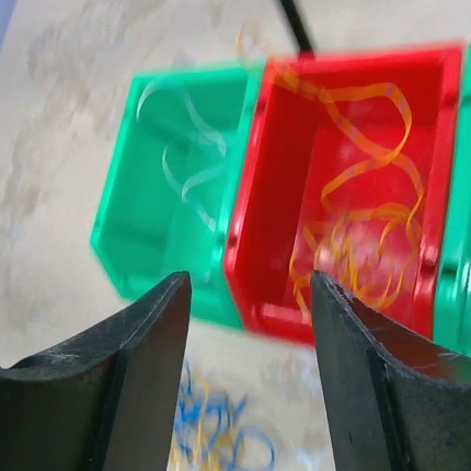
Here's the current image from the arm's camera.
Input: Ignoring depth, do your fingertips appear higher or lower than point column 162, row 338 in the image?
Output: Higher.
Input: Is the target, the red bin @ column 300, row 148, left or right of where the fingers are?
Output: Right.
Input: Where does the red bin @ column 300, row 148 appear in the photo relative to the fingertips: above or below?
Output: Above.
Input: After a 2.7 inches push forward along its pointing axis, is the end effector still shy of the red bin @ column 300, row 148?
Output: Yes.
